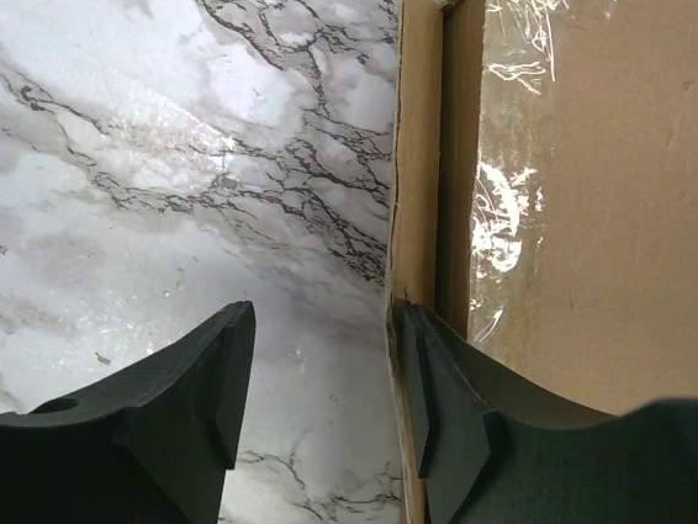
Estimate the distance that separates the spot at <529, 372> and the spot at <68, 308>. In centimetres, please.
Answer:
16 cm
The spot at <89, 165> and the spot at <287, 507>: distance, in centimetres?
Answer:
16 cm
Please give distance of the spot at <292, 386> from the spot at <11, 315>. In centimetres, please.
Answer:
11 cm
